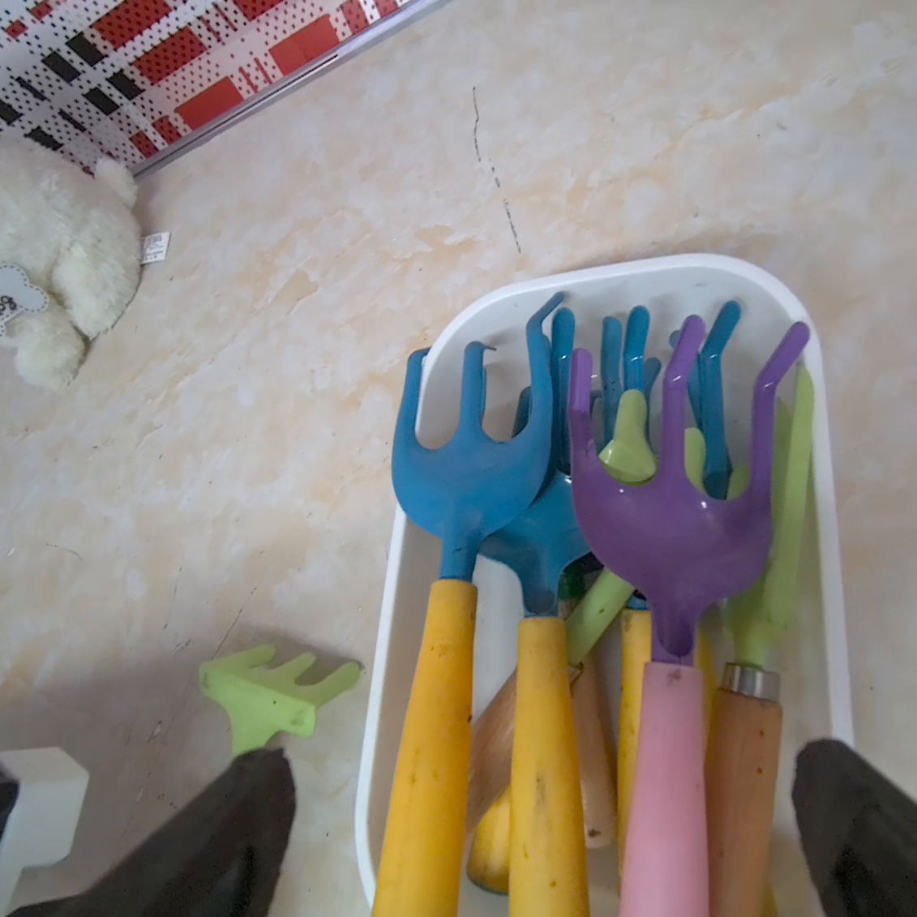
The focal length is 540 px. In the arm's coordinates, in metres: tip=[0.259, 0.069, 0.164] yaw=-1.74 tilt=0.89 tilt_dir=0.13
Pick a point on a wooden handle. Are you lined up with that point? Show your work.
Wooden handle: pixel (410, 914)
Where the gripper would land, going straight down: (629, 756)
Offset right in the picture ≈ -0.061 m
Offset up in the picture ≈ -0.039 m
Picture right, in the arm's axes = (cos(yaw), sin(yaw)) = (cos(-1.74), sin(-1.74)) = (-0.168, -0.986)
Picture up, in the arm's axes = (-sin(yaw), cos(yaw)) = (0.986, -0.168)
Move = offset right × picture right + offset up × picture up = -0.061 × (-0.168, -0.986) + (-0.039) × (0.986, -0.168) = (-0.028, 0.067) m
Goal = tip + move = (0.259, 0.069) + (-0.028, 0.067) = (0.231, 0.136) m
Distance to move = √((-0.028)² + 0.067²) = 0.073 m
Lined up (within 0.02 m)? 0.073 ≥ 0.02, so no
